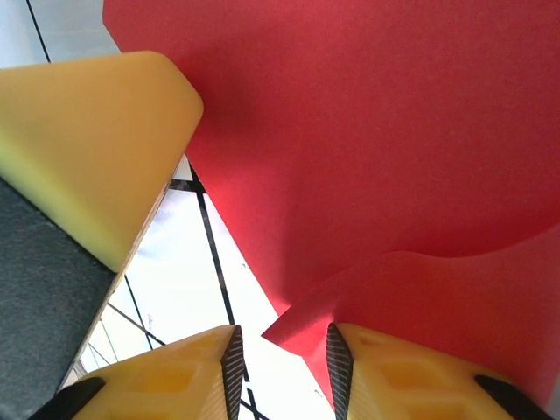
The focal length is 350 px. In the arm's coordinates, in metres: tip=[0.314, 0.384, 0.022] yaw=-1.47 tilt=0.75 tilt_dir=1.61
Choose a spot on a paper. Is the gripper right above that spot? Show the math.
Paper: at (367, 132)
Where the gripper would land: (301, 329)
Gap right in the picture ≈ 0.015 m
Gap up in the picture ≈ 0.057 m
Picture right, in the arm's axes = (cos(yaw), sin(yaw)) = (cos(-1.47), sin(-1.47)) = (0.101, -0.995)
Picture up, in the arm's axes = (-sin(yaw), cos(yaw)) = (0.995, 0.101)
Move = gap right × picture right + gap up × picture up = 0.015 × (0.101, -0.995) + 0.057 × (0.995, 0.101) = (0.058, -0.009) m
Target = tip + move = (0.314, 0.384) + (0.058, -0.009) = (0.372, 0.375) m
Length of the move = √(0.058² + (-0.009)²) = 0.059 m
Lined up (within 0.02 m)? 0.059 ≥ 0.02, so no
